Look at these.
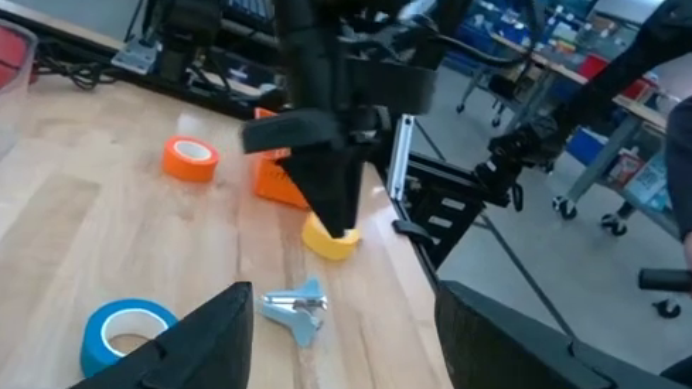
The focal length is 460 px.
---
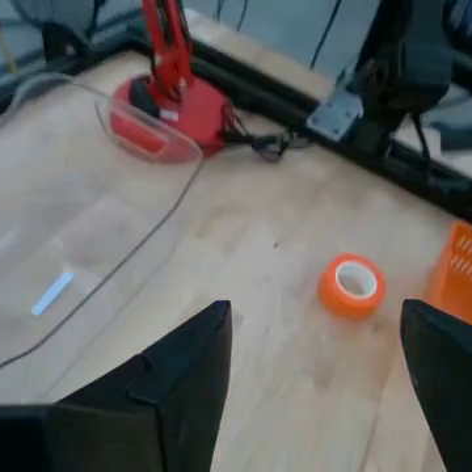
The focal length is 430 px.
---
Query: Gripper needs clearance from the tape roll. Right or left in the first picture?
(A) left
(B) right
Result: B
